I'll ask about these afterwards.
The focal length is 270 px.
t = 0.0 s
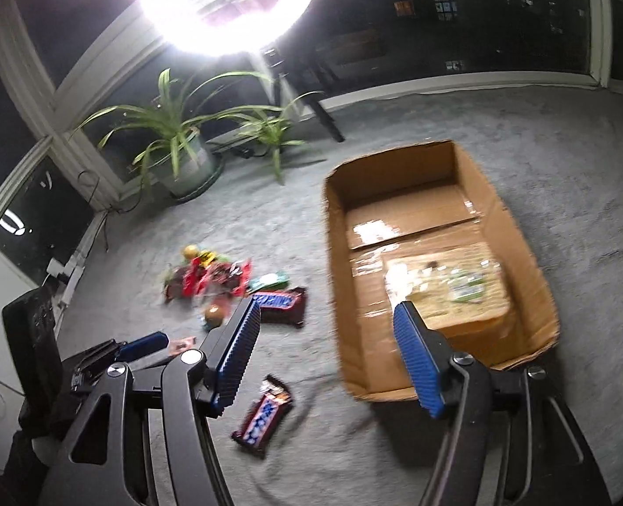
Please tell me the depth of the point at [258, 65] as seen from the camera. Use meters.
about 0.450 m
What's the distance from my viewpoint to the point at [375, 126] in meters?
about 0.450 m
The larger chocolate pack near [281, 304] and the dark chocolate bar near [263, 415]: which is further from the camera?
the larger chocolate pack
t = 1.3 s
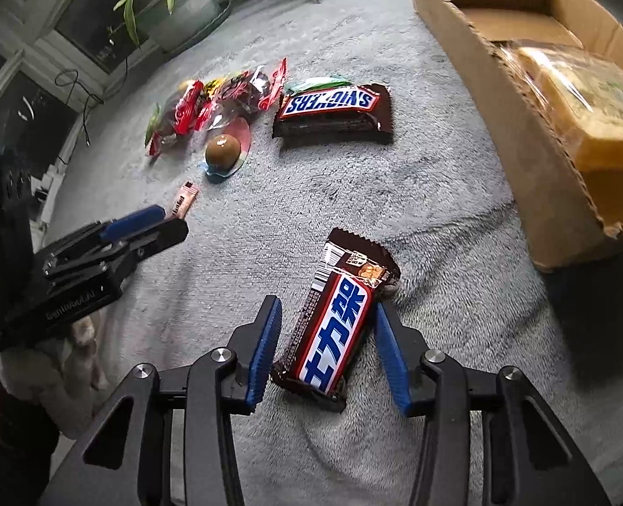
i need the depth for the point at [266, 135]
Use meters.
about 0.182 m
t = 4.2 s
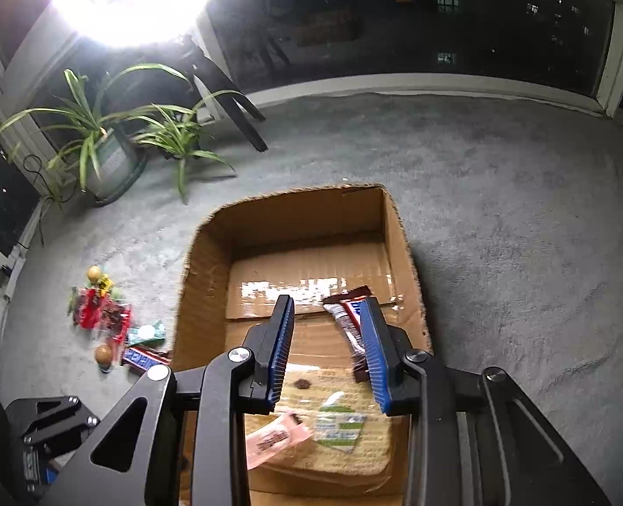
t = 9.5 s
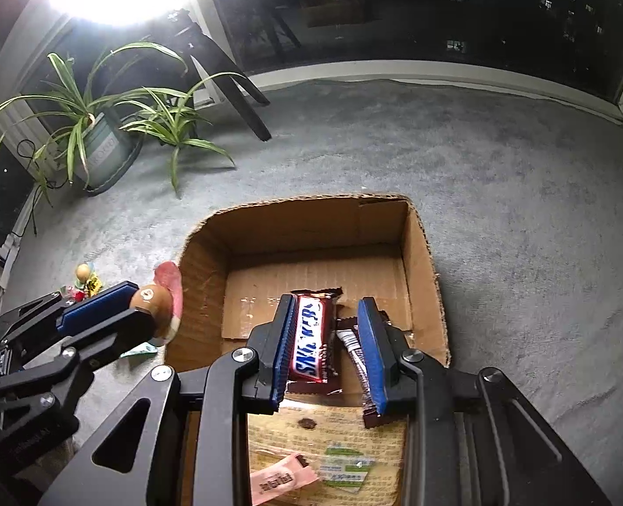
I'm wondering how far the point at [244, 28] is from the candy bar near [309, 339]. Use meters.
about 0.460 m
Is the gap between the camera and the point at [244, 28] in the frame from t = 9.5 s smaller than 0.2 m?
no
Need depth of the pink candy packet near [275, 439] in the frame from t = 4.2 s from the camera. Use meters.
about 0.140 m
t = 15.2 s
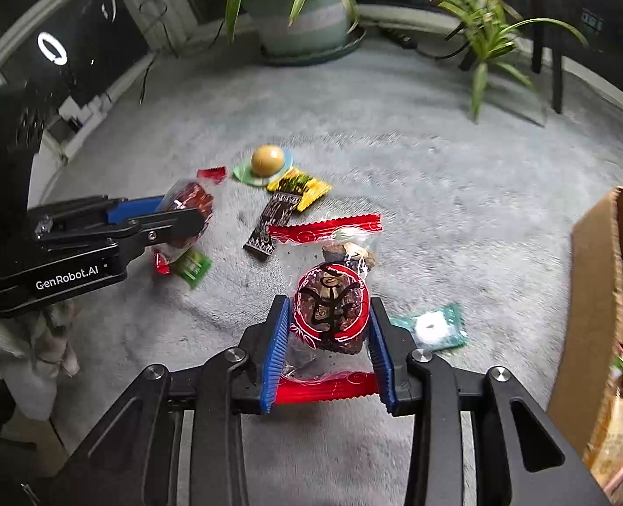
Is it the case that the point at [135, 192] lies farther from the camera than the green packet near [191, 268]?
yes
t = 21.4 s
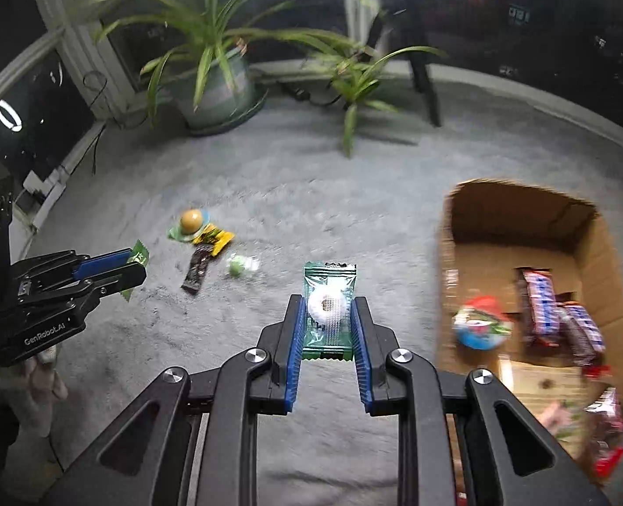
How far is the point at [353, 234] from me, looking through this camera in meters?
about 0.245 m
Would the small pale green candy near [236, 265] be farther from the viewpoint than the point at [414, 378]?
yes
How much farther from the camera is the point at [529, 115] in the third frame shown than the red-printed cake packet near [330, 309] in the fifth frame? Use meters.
0.193 m
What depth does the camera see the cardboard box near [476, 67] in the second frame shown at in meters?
about 0.094 m
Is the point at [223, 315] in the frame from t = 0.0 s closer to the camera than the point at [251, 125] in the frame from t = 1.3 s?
no
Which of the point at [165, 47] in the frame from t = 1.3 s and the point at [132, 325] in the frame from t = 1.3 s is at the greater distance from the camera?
the point at [165, 47] in the frame from t = 1.3 s
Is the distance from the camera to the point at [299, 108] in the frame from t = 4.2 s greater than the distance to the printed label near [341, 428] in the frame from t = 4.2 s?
yes
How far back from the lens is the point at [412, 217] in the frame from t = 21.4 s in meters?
about 0.241 m
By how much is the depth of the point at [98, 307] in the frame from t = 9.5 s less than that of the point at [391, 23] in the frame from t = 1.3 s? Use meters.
0.057 m
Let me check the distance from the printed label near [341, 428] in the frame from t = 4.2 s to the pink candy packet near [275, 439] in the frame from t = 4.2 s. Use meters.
about 0.042 m
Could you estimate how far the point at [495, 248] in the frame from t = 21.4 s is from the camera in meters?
about 0.202 m
